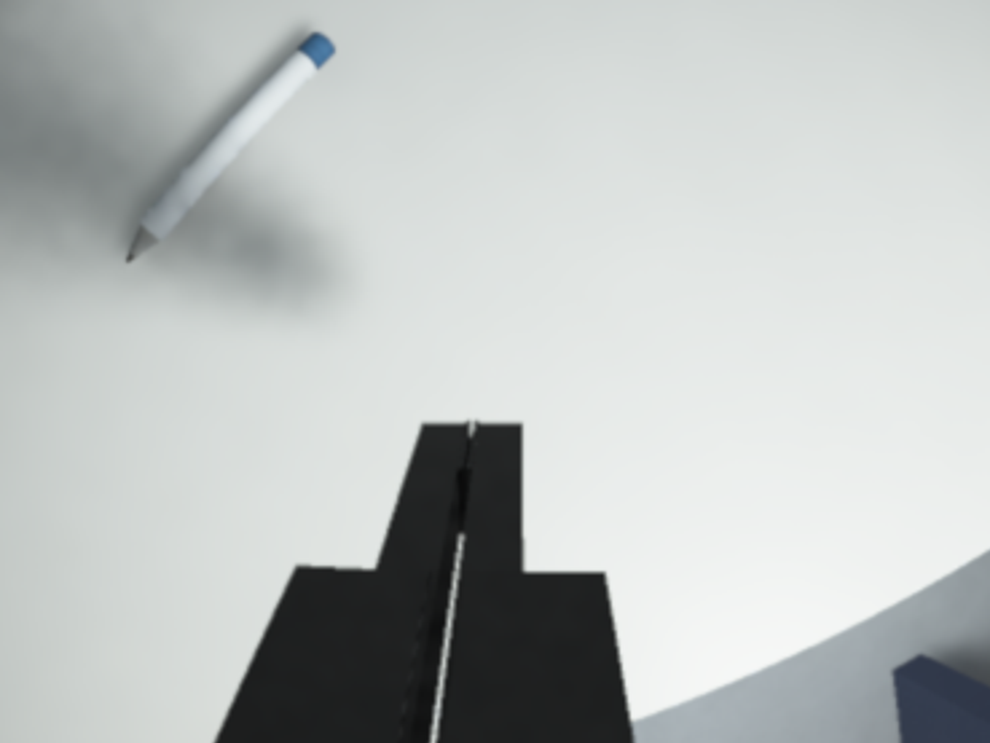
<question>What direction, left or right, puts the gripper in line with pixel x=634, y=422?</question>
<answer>right</answer>
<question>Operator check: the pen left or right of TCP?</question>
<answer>left</answer>
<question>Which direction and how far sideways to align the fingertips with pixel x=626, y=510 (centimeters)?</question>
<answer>right 4</answer>
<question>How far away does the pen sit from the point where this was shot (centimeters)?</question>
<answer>20</answer>
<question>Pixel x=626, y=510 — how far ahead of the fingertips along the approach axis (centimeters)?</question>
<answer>6</answer>
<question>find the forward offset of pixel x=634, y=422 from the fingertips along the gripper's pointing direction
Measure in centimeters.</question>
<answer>7</answer>
